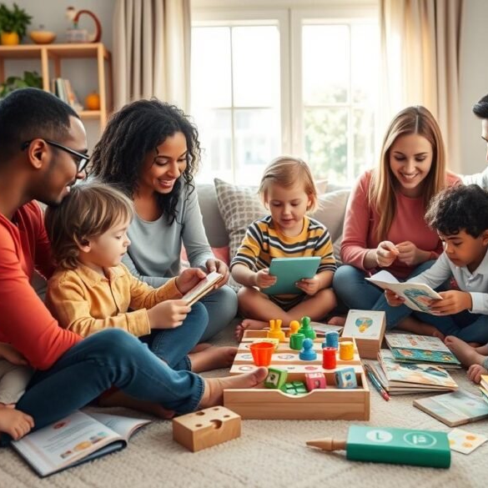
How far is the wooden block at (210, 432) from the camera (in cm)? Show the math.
Edge pixels: (173, 438), (241, 418)
Physical size: about 16.1 cm
Apparent size = sqrt((241 - 173)^2 + (438 - 418)^2) = 71 px
Focal length: about 610 px
Distance = focal length * physical size / apparent size = 610 * 16.1 / 71 = 138.3 cm
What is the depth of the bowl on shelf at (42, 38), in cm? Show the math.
Edge pixels: (28, 36), (56, 36)
Physical size: about 18.0 cm
Apparent size = 56 - 28 = 28 px
Distance = focal length * physical size / apparent size = 610 * 18.0 / 28 = 392.1 cm
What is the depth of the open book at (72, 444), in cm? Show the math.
Edge pixels: (27, 464), (149, 420)
Physical size: about 28.4 cm
Apparent size = sqrt((149 - 27)^2 + (464 - 420)^2) = 130 px
Distance = focal length * physical size / apparent size = 610 * 28.4 / 130 = 133.3 cm
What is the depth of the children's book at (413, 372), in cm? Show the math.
Edge pixels: (378, 364), (458, 386)
Physical size: about 22.7 cm
Apparent size = sqrt((458 - 378)^2 + (386 - 364)^2) = 83 px
Distance = focal length * physical size / apparent size = 610 * 22.7 / 83 = 166.8 cm
